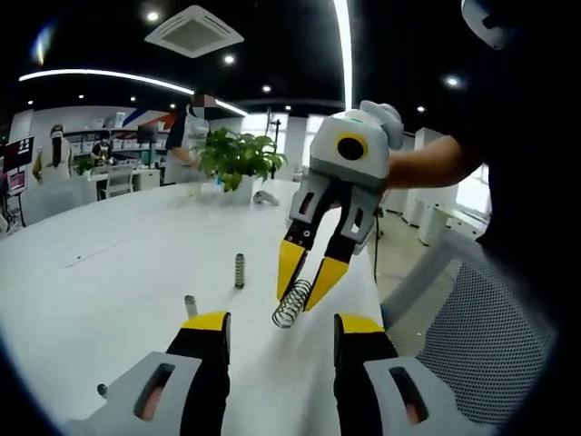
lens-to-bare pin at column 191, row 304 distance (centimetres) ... 17
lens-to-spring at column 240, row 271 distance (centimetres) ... 28
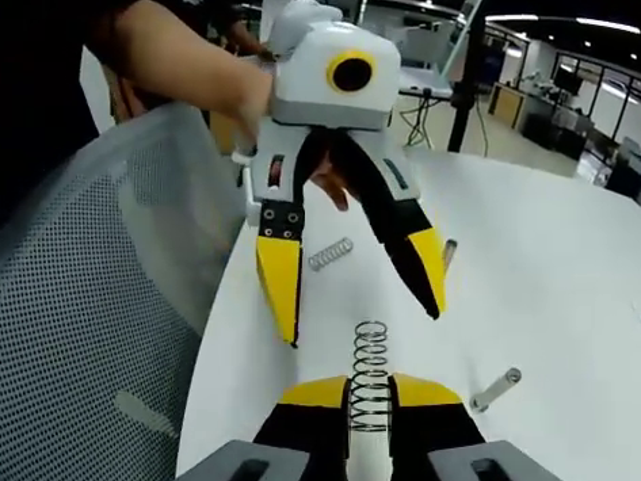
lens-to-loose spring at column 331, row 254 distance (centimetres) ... 30
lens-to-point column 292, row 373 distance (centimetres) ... 21
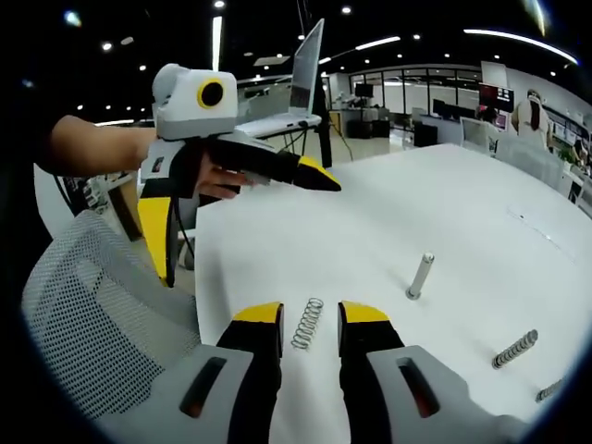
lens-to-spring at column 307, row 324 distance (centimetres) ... 16
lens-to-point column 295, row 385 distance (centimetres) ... 11
